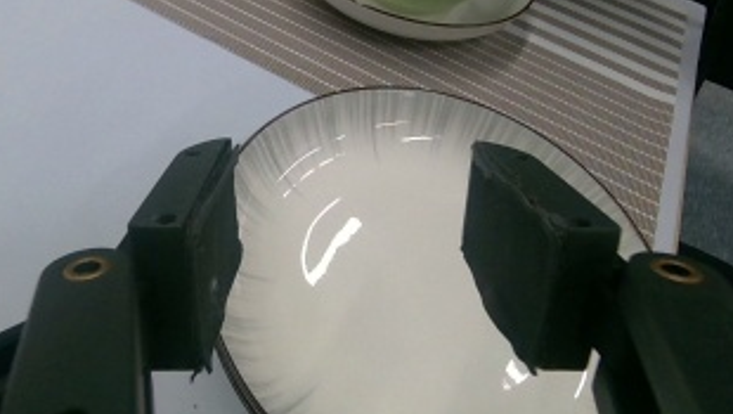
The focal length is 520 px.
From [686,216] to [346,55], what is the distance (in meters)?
1.310

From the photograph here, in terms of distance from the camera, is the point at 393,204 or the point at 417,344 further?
the point at 393,204

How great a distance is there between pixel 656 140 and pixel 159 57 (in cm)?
30.7

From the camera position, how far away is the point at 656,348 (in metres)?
0.064

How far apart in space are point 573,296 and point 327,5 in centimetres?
31.0

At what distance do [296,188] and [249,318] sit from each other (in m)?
0.066

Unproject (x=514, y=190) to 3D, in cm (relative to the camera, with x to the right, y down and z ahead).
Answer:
(2.5, -0.3, 9.1)

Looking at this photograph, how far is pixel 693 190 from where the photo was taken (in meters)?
1.413

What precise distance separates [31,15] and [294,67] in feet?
0.518

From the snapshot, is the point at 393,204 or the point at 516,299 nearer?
the point at 516,299

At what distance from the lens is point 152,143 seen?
246mm

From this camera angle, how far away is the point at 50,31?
0.902ft

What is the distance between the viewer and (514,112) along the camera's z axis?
321 millimetres

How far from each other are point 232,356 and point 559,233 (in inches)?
4.49

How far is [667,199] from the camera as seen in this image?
0.307 meters

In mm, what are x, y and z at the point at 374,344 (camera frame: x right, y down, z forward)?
(3, 53, 201)

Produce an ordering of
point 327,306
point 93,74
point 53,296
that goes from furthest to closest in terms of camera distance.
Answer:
point 93,74, point 327,306, point 53,296

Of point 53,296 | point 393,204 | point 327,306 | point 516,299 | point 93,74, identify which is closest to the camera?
point 53,296

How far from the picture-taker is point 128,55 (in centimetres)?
27.8

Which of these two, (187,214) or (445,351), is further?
(445,351)

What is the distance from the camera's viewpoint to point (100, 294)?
6.7 cm

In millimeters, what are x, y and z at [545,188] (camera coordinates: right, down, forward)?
(30, -3, 91)

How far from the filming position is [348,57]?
1.043 feet
